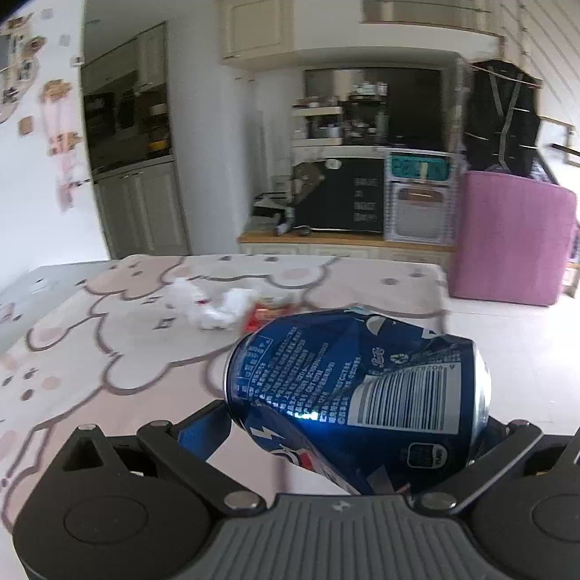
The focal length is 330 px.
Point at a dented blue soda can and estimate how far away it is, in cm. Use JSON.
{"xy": [376, 403], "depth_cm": 9.9}
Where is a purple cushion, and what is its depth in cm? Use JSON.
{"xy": [515, 228], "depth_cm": 162.2}
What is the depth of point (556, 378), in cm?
135.1
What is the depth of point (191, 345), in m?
0.41
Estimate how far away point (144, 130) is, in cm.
215.2
